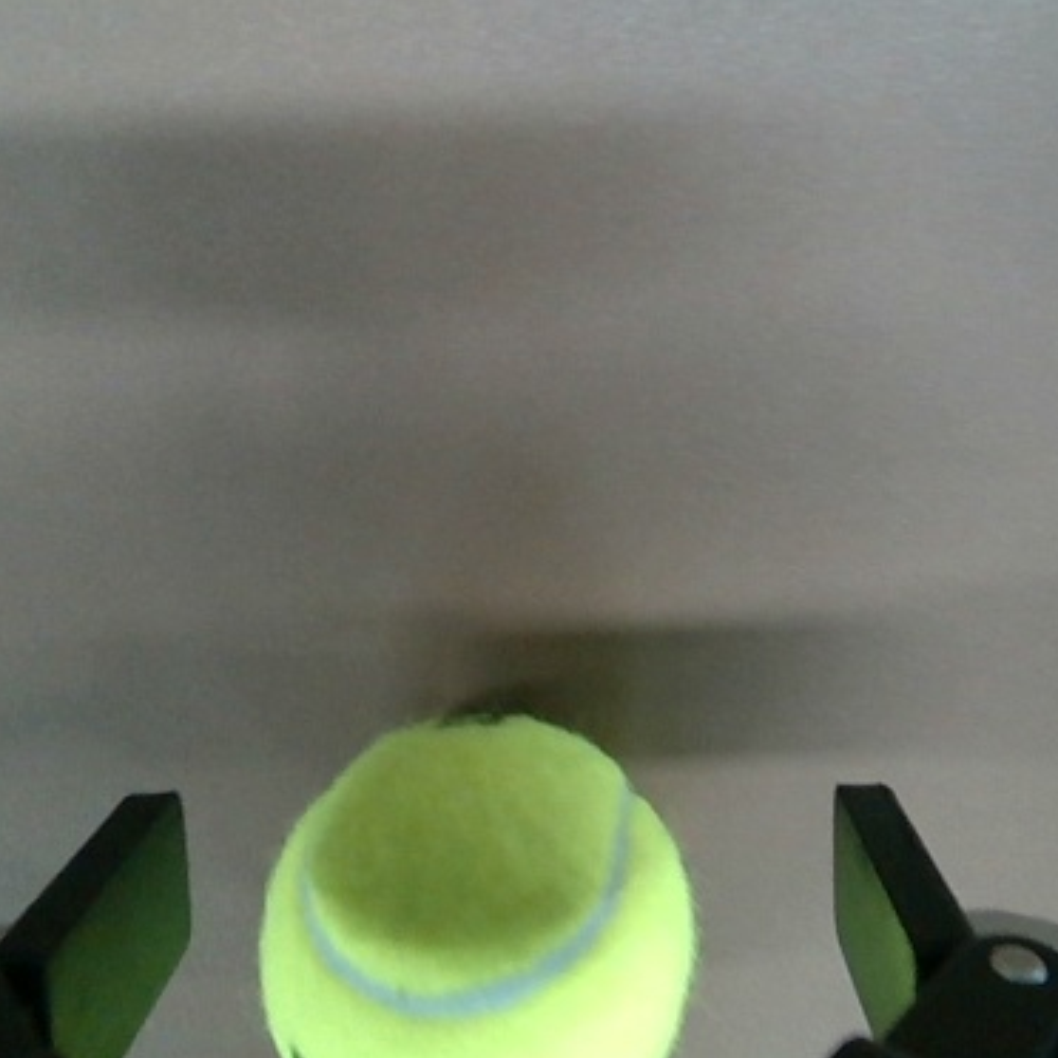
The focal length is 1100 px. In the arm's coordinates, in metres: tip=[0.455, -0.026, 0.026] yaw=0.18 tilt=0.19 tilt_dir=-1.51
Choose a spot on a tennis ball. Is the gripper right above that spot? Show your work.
Tennis ball: pixel (479, 922)
Spot straight below the gripper: (517, 765)
Gap right in the image ~ -0.004 m
Gap up in the image ~ -0.010 m
Image right, in the arm's axes = (cos(yaw), sin(yaw)) = (cos(0.18), sin(0.18)) = (0.984, 0.179)
Image up, in the arm's axes = (-sin(yaw), cos(yaw)) = (-0.179, 0.984)
Move = gap right * image right + gap up * image up = -0.004 * (0.984, 0.179) + (-0.010) * (-0.179, 0.984) = (-0.002, -0.011) m
Target = tip + move = (0.455, -0.026) + (-0.002, -0.011) = (0.453, -0.037) m
Length of the move = sqrt((-0.002)**2 + (-0.011)**2) = 0.011 m
Lined up (within 0.02 m)? 0.011 < 0.02, so yes
